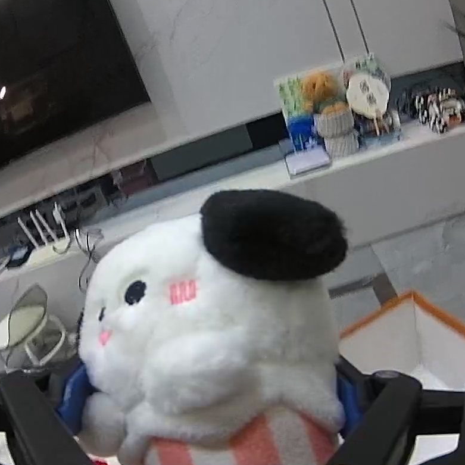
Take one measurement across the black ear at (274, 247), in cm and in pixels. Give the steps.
Actual span ~ 2.0 cm
Edges: (274, 191), (274, 280)
Span in pixels = 280 - 191 = 89 px
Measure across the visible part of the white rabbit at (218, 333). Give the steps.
Actual span ~ 6.7 cm
Edges: (80, 331), (337, 335)
Span in pixels = sqrt((337 - 80)**2 + (335 - 331)**2) = 257 px
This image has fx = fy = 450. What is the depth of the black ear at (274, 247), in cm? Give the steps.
Distance from the camera = focal length * actual span / span in pixels = 450 * 2.0 / 89 = 10.1 cm
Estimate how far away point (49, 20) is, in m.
1.388
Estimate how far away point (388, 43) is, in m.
1.462
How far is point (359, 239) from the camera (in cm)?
153.5
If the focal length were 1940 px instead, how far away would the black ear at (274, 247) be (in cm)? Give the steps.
Distance from the camera = focal length * actual span / span in pixels = 1940 * 2.0 / 89 = 43.6 cm
